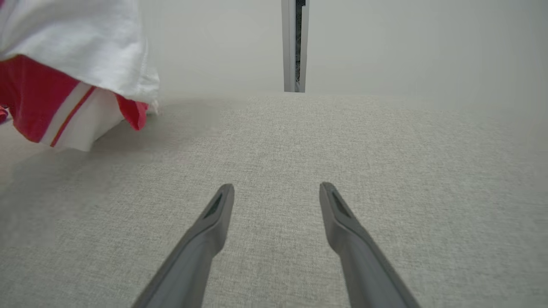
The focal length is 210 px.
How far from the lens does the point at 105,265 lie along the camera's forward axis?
137mm

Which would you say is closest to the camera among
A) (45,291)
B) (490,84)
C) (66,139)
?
(45,291)

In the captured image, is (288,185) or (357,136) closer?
(288,185)

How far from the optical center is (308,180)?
7.33 inches

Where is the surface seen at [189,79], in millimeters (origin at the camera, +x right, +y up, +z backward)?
(-259, 229, -660)

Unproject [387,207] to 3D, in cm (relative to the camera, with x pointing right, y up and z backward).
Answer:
(8.9, -4.3, -16.3)

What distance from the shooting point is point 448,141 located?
0.23 m

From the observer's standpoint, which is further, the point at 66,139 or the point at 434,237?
the point at 66,139

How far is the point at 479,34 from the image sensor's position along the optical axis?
0.46 metres

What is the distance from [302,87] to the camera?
63.0 centimetres

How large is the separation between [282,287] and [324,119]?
7.91 inches

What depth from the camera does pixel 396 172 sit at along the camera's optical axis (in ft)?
0.63

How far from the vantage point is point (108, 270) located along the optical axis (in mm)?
135

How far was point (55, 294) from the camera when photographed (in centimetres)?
12.5

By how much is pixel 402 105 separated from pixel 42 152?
47.6cm

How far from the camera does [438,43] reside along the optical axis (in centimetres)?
49.1

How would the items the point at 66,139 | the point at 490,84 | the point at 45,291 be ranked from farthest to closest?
the point at 490,84 > the point at 66,139 > the point at 45,291

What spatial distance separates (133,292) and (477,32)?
0.74 metres

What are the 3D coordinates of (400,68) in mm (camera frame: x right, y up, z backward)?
(332, 220, -544)

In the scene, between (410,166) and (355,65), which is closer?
(410,166)

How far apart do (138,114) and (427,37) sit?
0.62 m

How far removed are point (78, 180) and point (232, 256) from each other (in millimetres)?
176

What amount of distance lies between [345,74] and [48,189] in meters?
0.62
